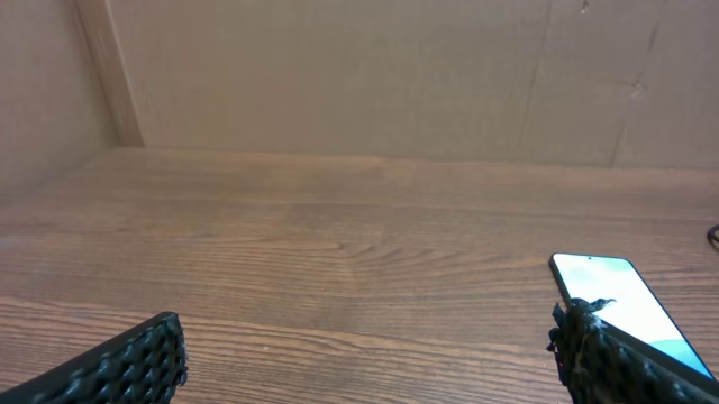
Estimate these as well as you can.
> I need the approach-axis distance from the fingertips to the phone @ [624, 294].
Approx. 7.1 inches.
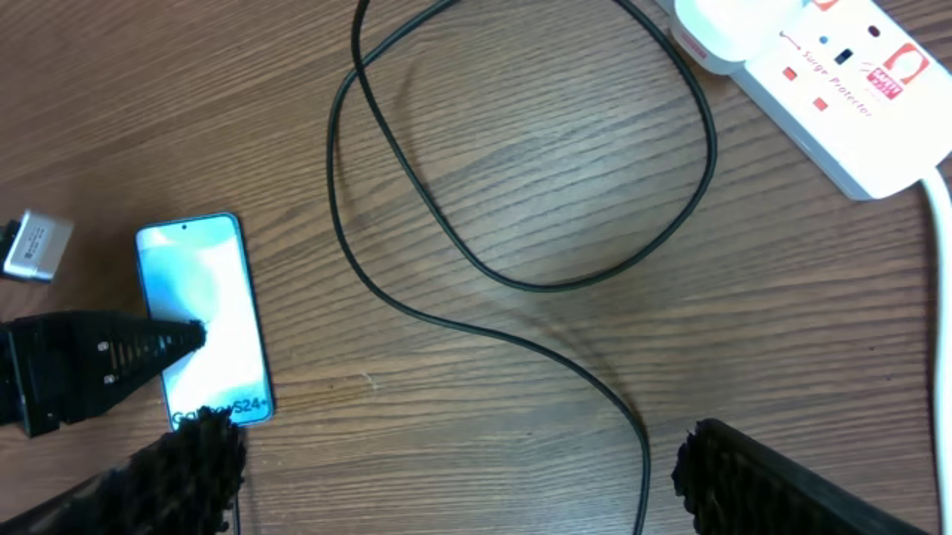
> I need the approach-axis distance from the fingertips to the socket @ [854, 89].
Approx. 7.5 inches.
